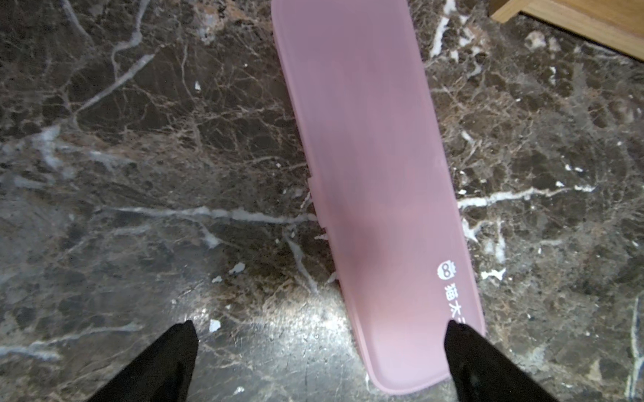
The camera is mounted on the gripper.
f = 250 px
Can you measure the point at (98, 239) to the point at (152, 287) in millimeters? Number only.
34
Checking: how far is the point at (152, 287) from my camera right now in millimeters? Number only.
131
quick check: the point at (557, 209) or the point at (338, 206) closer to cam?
point at (338, 206)
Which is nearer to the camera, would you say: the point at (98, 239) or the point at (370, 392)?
point at (98, 239)
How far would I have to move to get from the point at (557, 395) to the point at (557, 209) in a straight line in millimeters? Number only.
120
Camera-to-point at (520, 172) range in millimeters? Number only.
164
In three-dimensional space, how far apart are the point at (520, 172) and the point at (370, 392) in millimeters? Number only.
163
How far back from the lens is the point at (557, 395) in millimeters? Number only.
172
